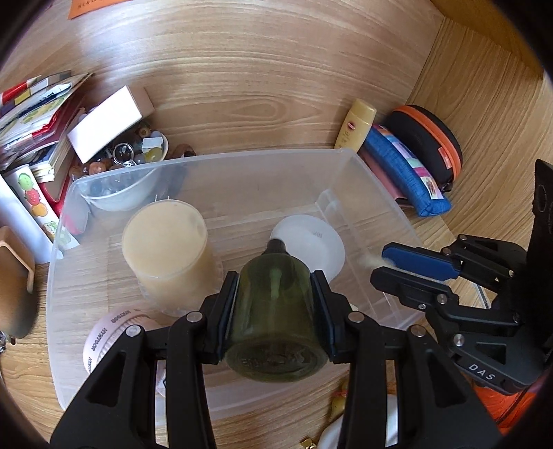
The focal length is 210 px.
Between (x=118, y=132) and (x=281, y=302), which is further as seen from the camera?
(x=118, y=132)

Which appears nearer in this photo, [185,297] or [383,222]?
[185,297]

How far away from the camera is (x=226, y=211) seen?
0.671ft

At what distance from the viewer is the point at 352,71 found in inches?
9.35

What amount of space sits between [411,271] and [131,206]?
229 millimetres

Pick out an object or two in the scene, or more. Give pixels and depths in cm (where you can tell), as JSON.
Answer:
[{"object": "dark green bottle", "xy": [274, 317], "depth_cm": 7.6}, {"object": "beige candle", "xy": [166, 241], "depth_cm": 10.6}, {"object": "clear plastic bin", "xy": [366, 180]}, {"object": "pink round jar", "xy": [110, 327], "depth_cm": 7.4}, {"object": "white round jar", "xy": [311, 239], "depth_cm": 17.2}]

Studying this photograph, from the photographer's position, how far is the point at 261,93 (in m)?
0.23

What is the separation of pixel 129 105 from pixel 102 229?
11.6 centimetres

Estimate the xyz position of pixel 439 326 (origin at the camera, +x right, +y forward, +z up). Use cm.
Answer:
(8.6, 7.8, -5.5)

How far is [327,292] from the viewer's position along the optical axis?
0.309 ft

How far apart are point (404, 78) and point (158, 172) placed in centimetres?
40.7

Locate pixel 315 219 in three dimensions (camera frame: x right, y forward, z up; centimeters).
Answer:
(3.4, 18.5, 0.3)

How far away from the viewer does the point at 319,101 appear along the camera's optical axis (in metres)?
0.27

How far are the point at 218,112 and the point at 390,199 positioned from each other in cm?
21.3

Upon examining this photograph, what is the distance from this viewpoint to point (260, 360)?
0.228 ft

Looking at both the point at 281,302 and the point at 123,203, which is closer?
the point at 281,302

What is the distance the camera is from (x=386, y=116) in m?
0.33

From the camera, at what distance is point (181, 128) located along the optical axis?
0.22 meters
